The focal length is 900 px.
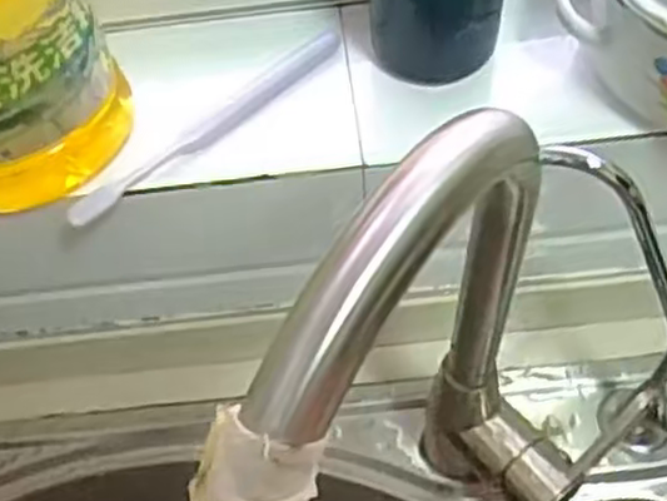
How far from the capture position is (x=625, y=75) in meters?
0.47

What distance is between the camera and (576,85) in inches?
21.05

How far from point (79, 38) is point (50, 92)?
0.03m

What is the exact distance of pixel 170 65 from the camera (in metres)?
0.52

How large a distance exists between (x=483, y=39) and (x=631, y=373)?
244 mm

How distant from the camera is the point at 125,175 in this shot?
1.538 ft

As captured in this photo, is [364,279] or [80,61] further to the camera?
[80,61]

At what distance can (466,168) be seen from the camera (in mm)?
254

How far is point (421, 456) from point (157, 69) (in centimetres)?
28.6

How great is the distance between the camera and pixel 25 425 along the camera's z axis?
1.910ft

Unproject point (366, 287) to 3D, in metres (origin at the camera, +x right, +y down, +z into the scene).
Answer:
(0.008, 0.010, 0.232)

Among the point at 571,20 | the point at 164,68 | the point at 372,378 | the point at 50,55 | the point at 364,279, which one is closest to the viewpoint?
the point at 364,279

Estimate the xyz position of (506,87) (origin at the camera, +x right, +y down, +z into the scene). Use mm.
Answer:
(102, -97, 534)

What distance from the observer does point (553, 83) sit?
53.4cm

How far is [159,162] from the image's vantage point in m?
0.48

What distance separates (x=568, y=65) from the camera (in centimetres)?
53.2

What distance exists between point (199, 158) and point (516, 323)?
0.928ft

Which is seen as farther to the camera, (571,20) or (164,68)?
(164,68)

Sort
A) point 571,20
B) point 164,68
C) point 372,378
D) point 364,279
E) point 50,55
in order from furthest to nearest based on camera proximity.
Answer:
point 372,378
point 164,68
point 571,20
point 50,55
point 364,279

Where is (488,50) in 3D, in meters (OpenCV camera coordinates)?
(0.087, -0.112, 0.504)

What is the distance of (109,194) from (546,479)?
272 mm

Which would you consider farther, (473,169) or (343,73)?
(343,73)
